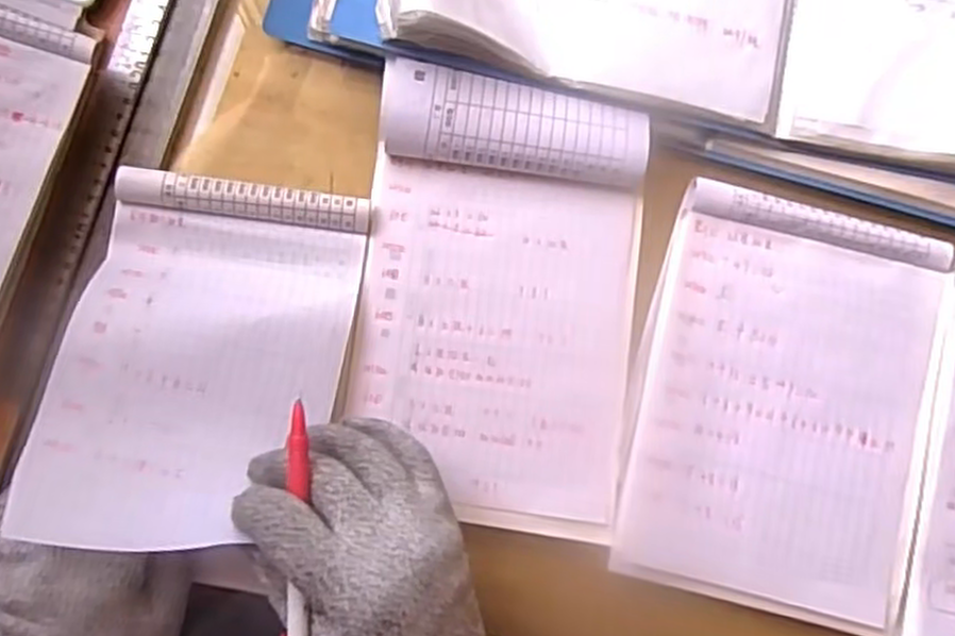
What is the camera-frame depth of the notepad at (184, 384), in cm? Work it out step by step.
Edge pixels: (231, 181), (148, 553)
Real span across the line of sight ≈ 18.4 cm
Apparent span = √((231 − 148)² + (553 − 181)²) = 381 px
Focal length ≈ 830 px
Depth = focal length × real span / apparent span = 830 × 18.4 / 381 = 40.1 cm
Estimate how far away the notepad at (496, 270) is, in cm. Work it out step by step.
Edge pixels: (527, 87), (472, 524)
Real span across the line of sight ≈ 22.7 cm
Apparent span = √((527 − 472)² + (524 − 87)²) = 440 px
Depth = focal length × real span / apparent span = 830 × 22.7 / 440 = 42.8 cm
